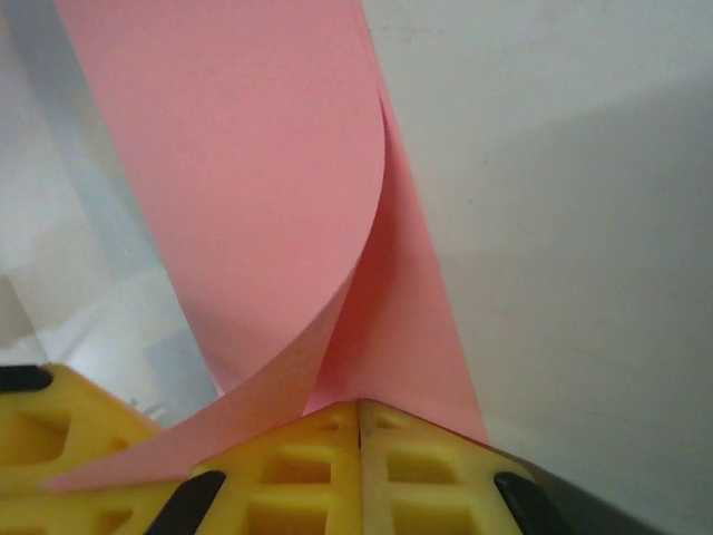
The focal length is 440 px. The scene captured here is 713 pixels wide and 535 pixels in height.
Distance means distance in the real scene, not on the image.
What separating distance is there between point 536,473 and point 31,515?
80mm

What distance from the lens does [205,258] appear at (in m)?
0.115

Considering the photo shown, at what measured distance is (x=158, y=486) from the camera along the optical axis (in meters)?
0.074

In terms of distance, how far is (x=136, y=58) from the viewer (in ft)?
0.334

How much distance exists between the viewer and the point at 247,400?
0.073 m

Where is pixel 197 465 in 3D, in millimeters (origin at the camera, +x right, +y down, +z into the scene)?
(-23, 30, 65)

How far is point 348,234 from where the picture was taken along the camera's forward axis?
0.074 m

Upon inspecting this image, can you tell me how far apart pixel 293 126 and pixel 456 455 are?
60 mm

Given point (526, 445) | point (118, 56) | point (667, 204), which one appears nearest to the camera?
point (667, 204)

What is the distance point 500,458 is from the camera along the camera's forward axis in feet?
0.220

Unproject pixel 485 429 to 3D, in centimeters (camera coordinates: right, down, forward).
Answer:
(2.1, 2.6, 7.1)

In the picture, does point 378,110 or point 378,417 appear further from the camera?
point 378,417

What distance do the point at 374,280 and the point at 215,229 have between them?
0.049 meters

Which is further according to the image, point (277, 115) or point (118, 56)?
point (118, 56)

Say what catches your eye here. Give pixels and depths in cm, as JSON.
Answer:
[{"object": "paper", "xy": [256, 167], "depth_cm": 8.5}]

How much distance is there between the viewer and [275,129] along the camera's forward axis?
0.253 feet

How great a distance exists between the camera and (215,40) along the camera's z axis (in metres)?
0.080

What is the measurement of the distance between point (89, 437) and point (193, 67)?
0.240 ft
